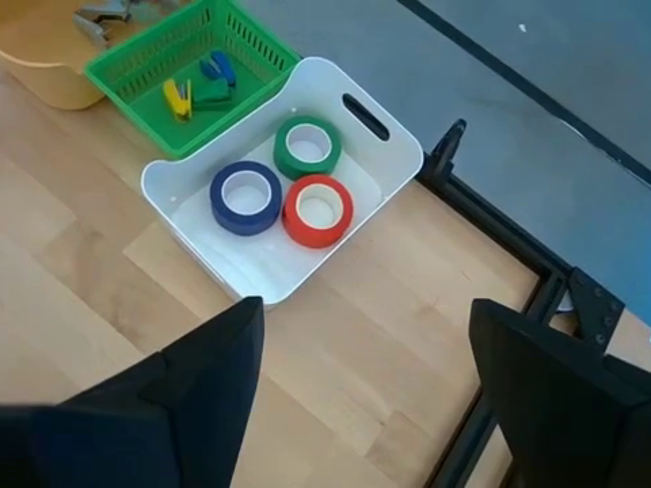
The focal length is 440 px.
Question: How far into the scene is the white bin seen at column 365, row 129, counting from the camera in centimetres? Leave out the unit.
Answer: 39.7

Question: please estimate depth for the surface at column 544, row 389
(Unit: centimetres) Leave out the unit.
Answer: 7.6

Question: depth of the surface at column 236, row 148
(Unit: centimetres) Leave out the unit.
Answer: 39.1

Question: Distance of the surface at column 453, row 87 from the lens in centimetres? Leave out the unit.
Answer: 163.7

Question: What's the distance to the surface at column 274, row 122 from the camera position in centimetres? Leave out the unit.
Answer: 40.9

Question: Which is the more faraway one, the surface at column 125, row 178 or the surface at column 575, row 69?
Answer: surface at column 575, row 69

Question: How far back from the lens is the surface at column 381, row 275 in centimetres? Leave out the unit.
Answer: 40.6

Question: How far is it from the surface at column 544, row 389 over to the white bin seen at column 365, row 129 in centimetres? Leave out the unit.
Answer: 34.6

